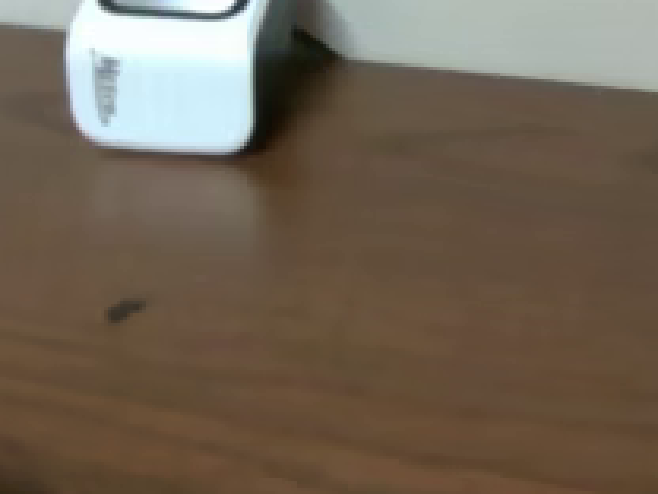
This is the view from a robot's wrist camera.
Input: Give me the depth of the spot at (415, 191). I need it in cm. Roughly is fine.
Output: Estimated at 50 centimeters.
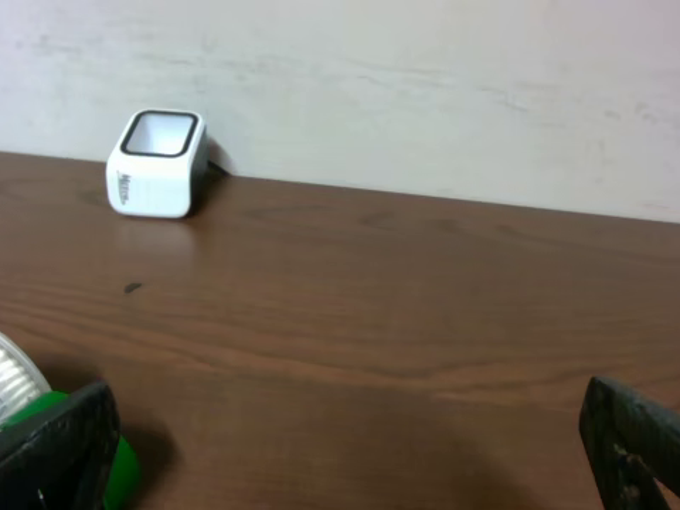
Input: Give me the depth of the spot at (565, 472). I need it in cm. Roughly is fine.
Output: Estimated at 27 centimeters.
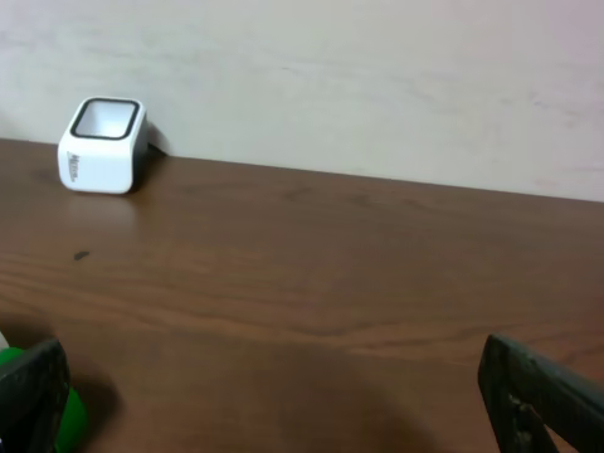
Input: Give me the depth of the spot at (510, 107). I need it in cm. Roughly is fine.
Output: Estimated at 57 centimeters.
